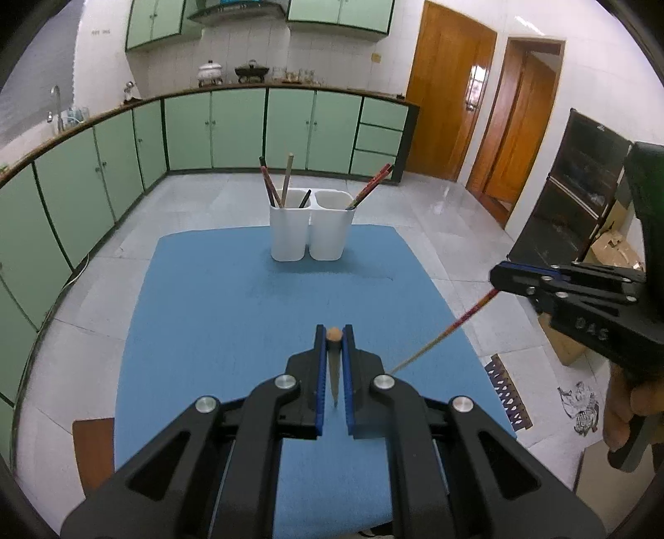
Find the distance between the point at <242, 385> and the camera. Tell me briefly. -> About 0.30 meters.
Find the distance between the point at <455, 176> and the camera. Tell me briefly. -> About 2.66 meters.
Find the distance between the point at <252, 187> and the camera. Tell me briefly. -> About 1.82 meters.
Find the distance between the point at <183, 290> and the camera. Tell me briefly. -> About 0.39 meters.
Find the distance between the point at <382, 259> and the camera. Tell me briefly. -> About 0.54 meters.
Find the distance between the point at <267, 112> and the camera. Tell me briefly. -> About 1.65 meters.
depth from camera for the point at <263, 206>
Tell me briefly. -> About 1.62 meters.
